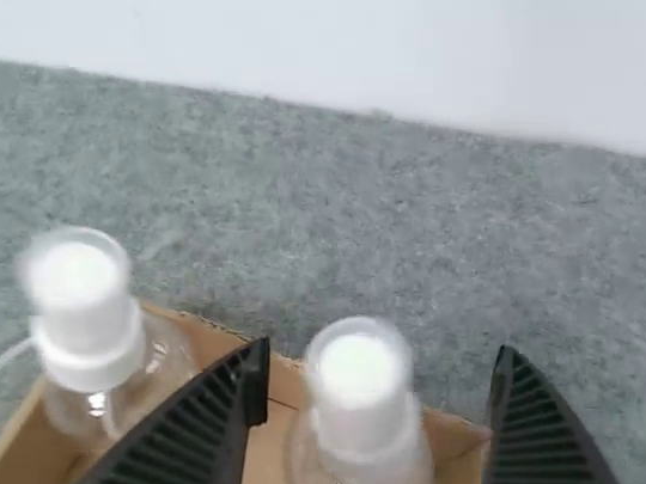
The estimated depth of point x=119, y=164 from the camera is 416 mm.
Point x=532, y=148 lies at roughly 440 mm from the camera.
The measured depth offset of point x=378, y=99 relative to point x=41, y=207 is 67 mm.
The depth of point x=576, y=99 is 426 mm.
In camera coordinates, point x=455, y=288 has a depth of 367 mm.
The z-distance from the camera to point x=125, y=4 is 422 mm.
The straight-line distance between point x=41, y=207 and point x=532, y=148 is 378 mm.
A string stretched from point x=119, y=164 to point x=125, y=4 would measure 123 mm.
